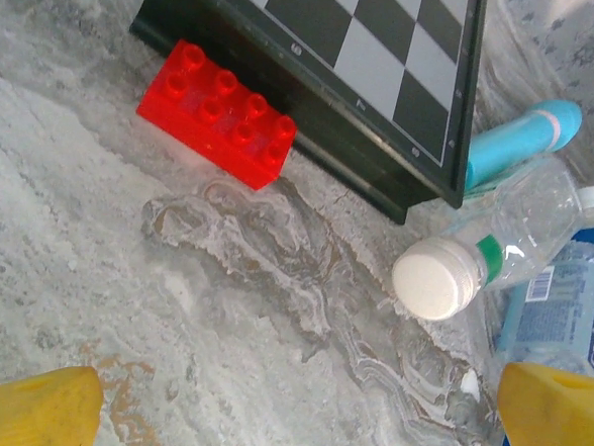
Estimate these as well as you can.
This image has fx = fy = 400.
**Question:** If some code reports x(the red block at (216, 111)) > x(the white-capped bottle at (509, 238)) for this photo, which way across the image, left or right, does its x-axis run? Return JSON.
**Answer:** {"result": "left"}

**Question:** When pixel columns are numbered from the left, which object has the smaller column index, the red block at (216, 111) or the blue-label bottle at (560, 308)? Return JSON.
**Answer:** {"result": "the red block"}

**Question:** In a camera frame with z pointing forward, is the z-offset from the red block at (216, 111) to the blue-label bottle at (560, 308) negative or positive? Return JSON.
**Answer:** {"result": "positive"}

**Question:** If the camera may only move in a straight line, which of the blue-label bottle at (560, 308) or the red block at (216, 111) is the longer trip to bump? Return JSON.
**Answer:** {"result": "the blue-label bottle"}

